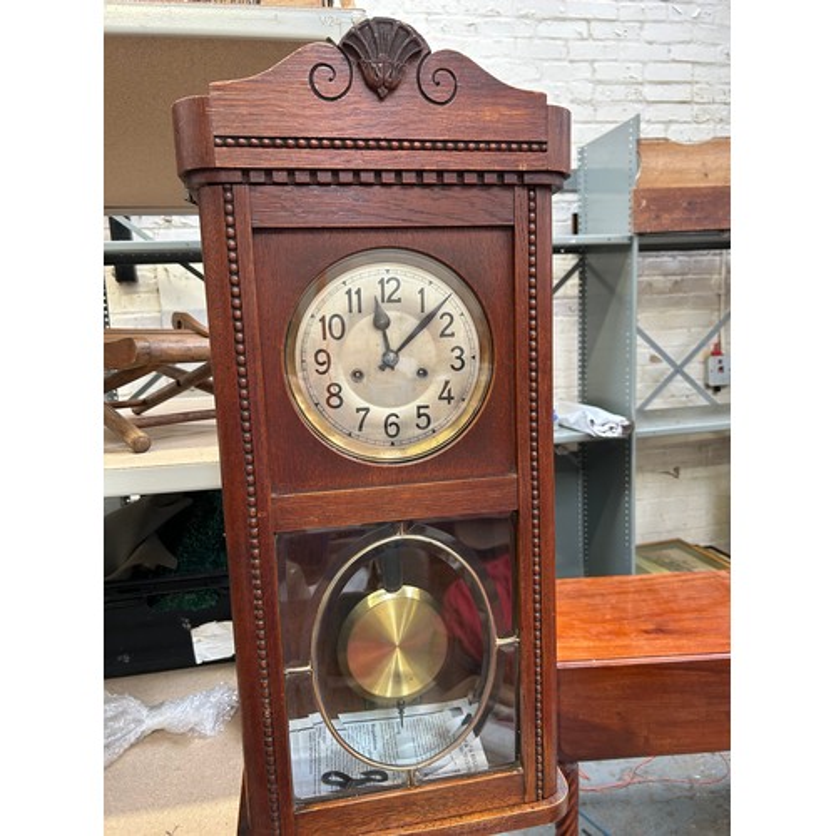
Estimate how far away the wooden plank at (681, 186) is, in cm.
169.1
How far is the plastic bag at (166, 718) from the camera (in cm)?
93.4
